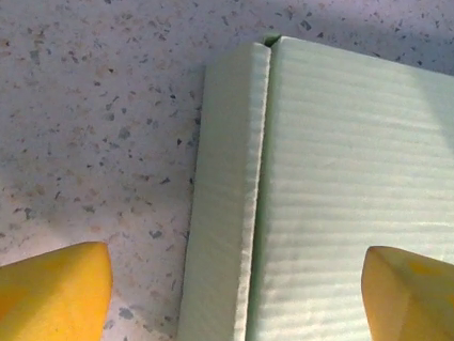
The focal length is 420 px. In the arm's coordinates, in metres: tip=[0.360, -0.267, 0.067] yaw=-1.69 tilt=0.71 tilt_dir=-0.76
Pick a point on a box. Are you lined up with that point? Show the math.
Box: at (335, 153)
Going straight down, the gripper lands at: (166, 226)
Gap right in the picture ≈ 0.037 m
Gap up in the picture ≈ 0.026 m
Picture right, in the arm's axes = (cos(yaw), sin(yaw)) = (cos(-1.69), sin(-1.69)) = (-0.119, -0.993)
Picture up, in the arm's axes = (-sin(yaw), cos(yaw)) = (0.993, -0.119)
Move = gap right * picture right + gap up * picture up = 0.037 * (-0.119, -0.993) + 0.026 * (0.993, -0.119) = (0.021, -0.040) m
Goal = tip + move = (0.360, -0.267) + (0.021, -0.040) = (0.381, -0.307) m
Distance to move = sqrt(0.021^2 + (-0.040)^2) = 0.045 m
Lined up (within 0.02 m)? 0.045 >= 0.02, so no
